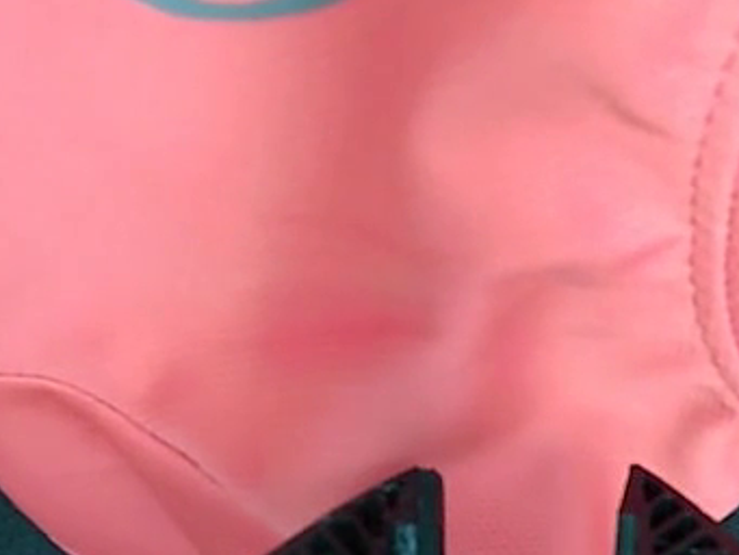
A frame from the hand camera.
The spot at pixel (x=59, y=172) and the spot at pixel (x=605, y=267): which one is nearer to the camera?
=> spot at pixel (x=605, y=267)
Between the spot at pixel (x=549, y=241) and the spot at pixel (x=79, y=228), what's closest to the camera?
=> spot at pixel (x=549, y=241)
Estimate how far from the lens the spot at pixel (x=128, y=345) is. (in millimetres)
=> 163
